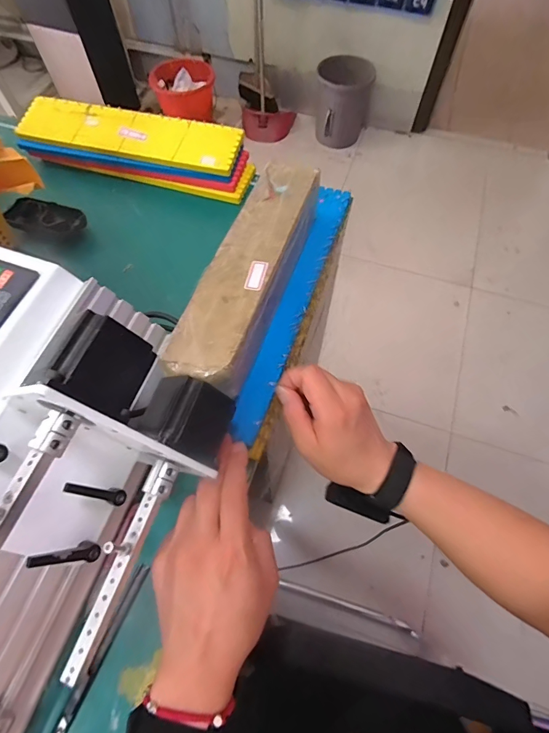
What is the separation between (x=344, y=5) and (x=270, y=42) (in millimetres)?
367

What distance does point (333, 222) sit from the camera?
0.468 meters

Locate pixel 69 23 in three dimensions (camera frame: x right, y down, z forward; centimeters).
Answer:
(-98.3, -164.6, 183.3)

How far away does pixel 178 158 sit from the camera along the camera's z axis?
1.885 feet

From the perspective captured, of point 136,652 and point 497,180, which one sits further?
point 497,180

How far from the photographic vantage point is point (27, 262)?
0.350 m

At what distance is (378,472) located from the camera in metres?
0.358

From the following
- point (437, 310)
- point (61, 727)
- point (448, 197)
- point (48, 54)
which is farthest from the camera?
point (48, 54)

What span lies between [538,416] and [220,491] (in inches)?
58.27

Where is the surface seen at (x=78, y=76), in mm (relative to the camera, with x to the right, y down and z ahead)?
(-1017, -1502, 1978)

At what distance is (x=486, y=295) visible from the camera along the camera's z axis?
4.540 feet

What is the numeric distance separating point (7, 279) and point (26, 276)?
15 mm

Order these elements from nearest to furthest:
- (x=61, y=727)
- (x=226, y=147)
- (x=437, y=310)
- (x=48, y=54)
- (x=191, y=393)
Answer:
(x=191, y=393) → (x=61, y=727) → (x=226, y=147) → (x=437, y=310) → (x=48, y=54)

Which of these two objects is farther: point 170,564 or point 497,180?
point 497,180

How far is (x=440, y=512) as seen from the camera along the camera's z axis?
0.374 metres

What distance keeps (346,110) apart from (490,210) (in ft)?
2.633

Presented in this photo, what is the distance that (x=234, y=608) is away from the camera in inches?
11.57

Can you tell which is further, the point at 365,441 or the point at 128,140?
the point at 128,140

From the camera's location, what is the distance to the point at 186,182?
23.77 inches

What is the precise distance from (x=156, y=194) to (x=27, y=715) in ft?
2.197

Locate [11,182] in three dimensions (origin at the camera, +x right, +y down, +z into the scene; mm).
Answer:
(-301, -210, 436)

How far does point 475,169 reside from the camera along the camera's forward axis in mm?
1627

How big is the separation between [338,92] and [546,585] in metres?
1.934
